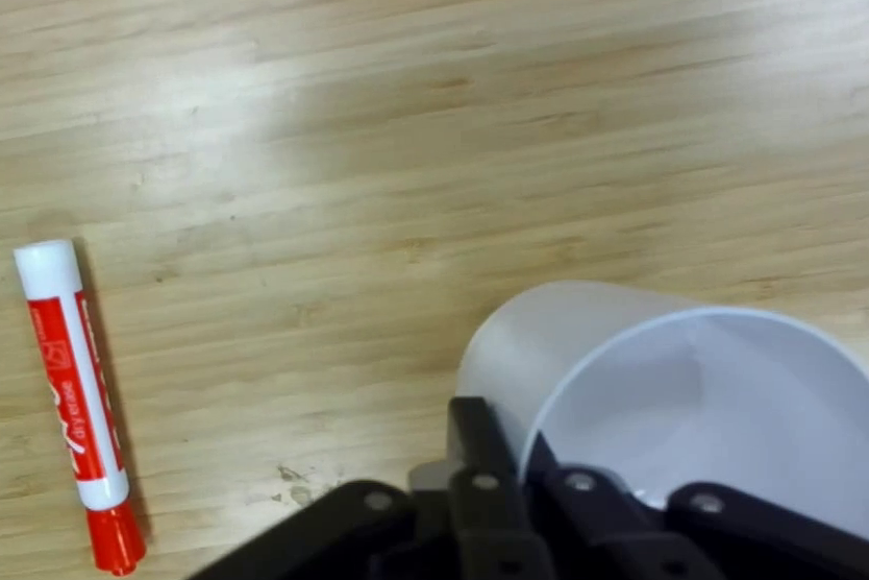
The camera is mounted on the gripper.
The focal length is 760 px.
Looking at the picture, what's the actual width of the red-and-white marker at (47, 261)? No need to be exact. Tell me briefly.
Roughly 17 millimetres.
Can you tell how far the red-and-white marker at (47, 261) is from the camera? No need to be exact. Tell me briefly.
Approximately 251 millimetres.
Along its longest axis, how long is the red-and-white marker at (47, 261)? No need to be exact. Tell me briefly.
Best guess, 124 millimetres.
